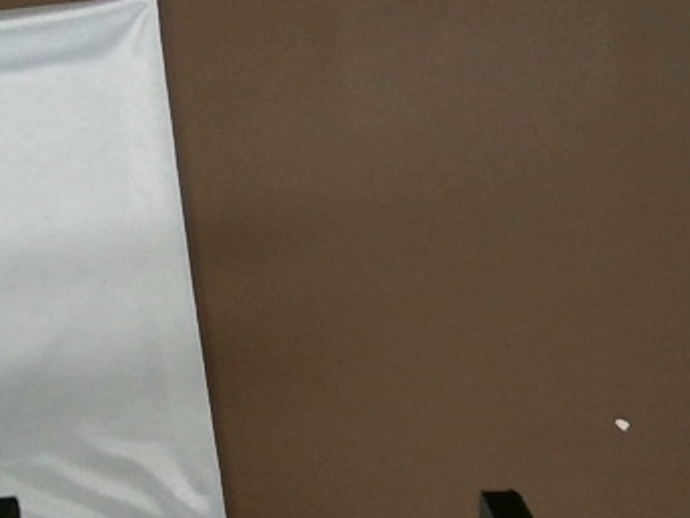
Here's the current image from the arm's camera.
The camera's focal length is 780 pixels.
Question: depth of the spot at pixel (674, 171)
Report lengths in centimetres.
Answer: 47.9cm

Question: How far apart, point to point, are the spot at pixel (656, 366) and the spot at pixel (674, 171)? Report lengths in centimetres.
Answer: 12.1cm

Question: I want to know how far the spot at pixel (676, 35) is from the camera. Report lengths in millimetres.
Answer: 468mm

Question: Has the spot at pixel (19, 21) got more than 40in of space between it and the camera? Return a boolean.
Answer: false

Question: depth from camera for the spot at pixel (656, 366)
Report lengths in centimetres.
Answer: 49.5cm

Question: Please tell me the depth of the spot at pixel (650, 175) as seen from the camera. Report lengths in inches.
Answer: 18.9in

